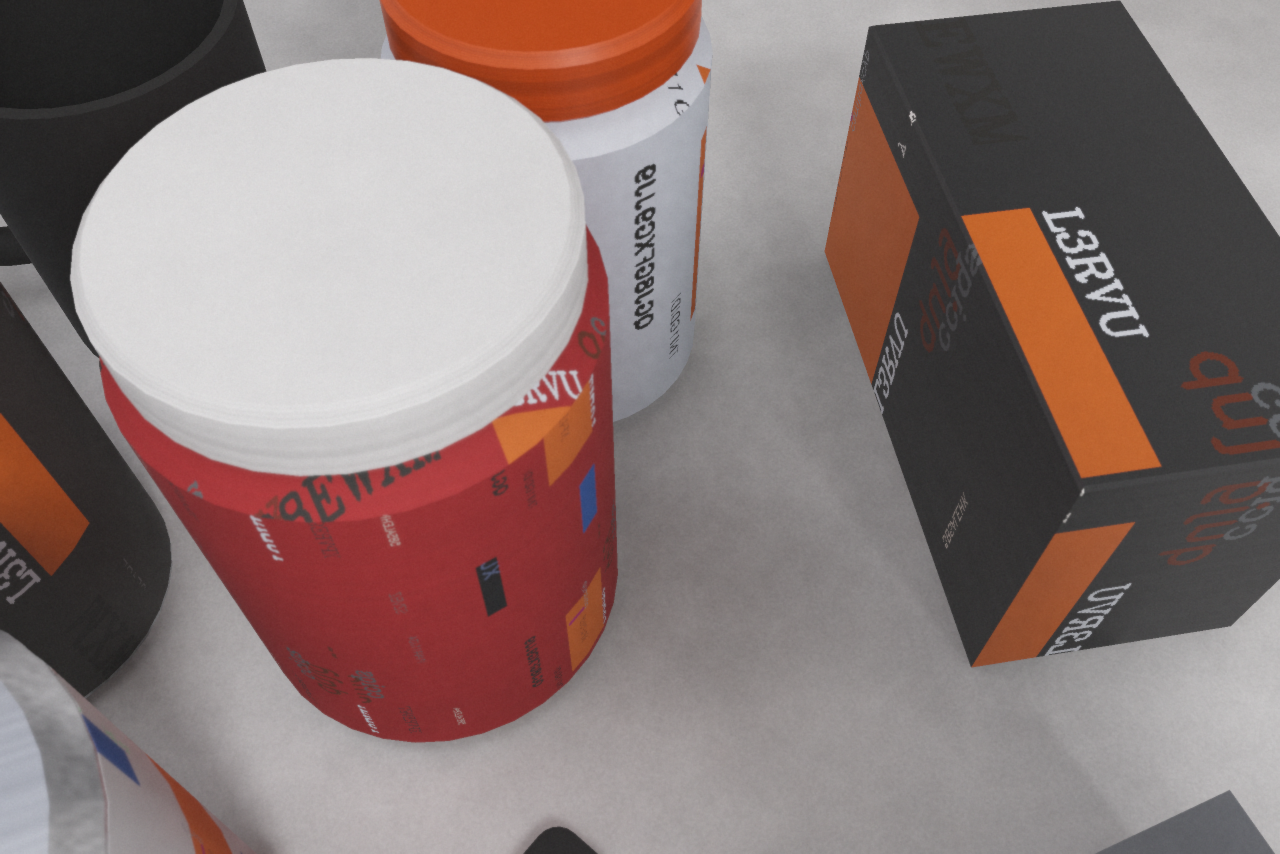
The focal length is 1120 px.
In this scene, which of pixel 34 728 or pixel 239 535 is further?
pixel 239 535

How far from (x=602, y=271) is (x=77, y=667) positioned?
0.452 ft

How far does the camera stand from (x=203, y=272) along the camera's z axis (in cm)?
15.1

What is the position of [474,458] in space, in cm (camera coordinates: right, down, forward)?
(-2.3, 0.4, 15.5)

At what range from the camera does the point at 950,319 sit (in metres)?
0.225

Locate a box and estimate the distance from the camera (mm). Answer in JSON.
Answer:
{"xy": [1063, 328], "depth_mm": 199}

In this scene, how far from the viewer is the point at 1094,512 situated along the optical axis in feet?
0.613

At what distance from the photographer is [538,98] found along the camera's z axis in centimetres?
19.1

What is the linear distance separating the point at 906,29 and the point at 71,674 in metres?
0.223

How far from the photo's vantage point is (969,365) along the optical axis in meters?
0.218

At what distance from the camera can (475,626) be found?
18.8 centimetres

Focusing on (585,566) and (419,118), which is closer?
(419,118)

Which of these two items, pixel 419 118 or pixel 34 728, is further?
pixel 419 118

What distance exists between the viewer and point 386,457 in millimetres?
147

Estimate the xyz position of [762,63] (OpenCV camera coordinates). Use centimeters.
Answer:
(3.9, -11.6, 35.6)

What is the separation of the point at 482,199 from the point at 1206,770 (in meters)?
0.185

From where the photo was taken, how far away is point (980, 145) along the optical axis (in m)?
0.226

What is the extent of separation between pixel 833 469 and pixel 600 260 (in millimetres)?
111
